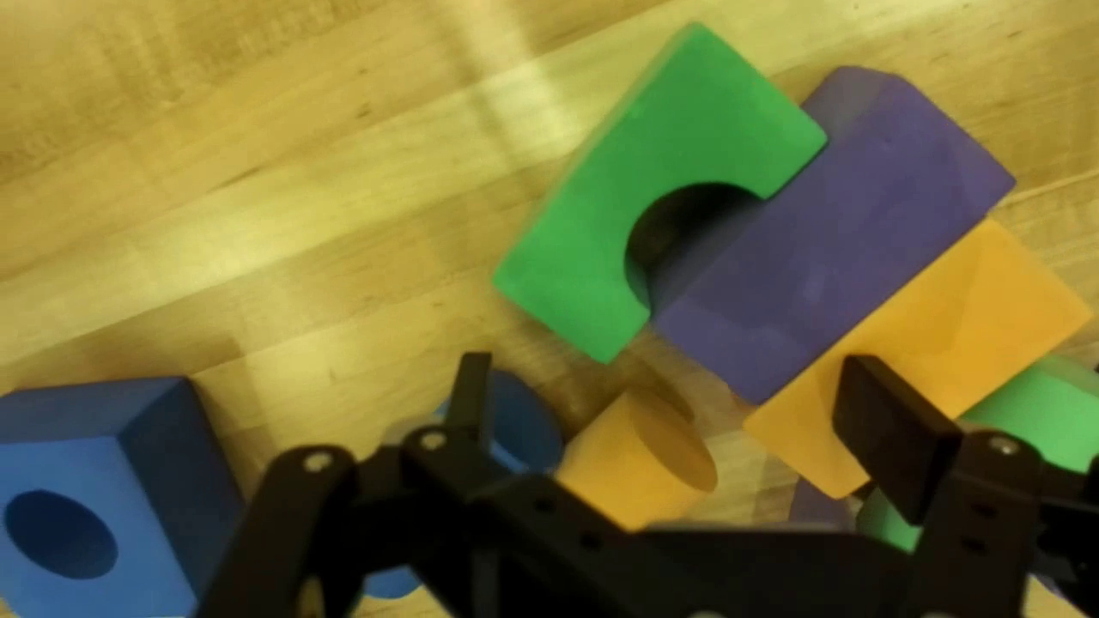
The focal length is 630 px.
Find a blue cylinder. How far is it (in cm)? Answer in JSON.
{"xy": [521, 428], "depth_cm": 18.9}
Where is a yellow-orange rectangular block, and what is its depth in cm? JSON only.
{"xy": [970, 317], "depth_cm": 13.9}
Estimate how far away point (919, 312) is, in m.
0.141
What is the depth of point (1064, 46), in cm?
15.9
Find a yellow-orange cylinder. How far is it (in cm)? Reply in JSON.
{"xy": [631, 464], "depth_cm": 17.4}
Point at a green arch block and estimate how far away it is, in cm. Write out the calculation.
Position in the image: (661, 181)
Opposite edges: (545, 324), (763, 75)
Size in the image = √((763 - 545)² + (324 - 75)²) = 331 px
Actual size ≈ 7.4 cm
Depth = focal length × actual size / size in the image = 630 × 7.4 / 331 = 14.1 cm
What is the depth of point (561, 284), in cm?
15.3
